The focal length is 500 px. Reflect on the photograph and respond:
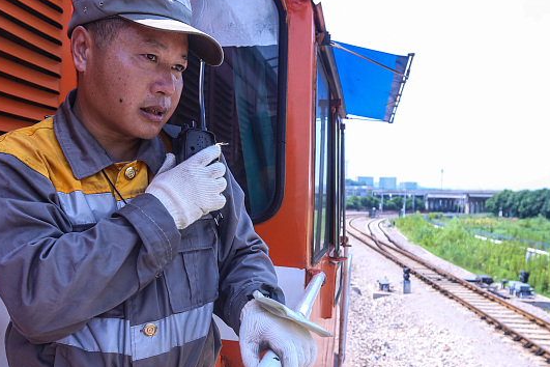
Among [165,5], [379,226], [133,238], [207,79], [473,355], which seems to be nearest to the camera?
[133,238]

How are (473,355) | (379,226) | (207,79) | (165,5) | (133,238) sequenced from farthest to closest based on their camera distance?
(379,226) → (473,355) → (207,79) → (165,5) → (133,238)

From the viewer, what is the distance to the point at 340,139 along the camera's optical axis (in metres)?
4.65

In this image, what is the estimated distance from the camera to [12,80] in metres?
1.51

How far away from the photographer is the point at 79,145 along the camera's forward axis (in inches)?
51.5

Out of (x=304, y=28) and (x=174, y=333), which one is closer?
(x=174, y=333)

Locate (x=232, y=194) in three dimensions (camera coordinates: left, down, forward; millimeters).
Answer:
(138, 37, 1593)

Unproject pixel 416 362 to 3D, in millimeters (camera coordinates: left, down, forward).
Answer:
(-2558, 3256, 9083)

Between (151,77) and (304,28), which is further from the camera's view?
(304,28)

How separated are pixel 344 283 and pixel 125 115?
393 cm

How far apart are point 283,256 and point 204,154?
1.06 metres

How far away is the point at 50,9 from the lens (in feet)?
5.40

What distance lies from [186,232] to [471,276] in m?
19.1

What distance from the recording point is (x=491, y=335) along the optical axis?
10.5 m

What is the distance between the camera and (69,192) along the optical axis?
4.11 feet

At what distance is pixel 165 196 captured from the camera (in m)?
1.23

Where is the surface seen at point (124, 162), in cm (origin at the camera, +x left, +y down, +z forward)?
(42, -6, 138)

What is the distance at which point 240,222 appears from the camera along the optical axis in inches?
64.3

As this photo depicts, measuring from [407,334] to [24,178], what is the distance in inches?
427

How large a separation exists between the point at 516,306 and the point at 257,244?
517 inches

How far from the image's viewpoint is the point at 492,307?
1300 cm

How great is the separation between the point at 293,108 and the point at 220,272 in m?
0.99

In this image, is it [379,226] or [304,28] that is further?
[379,226]
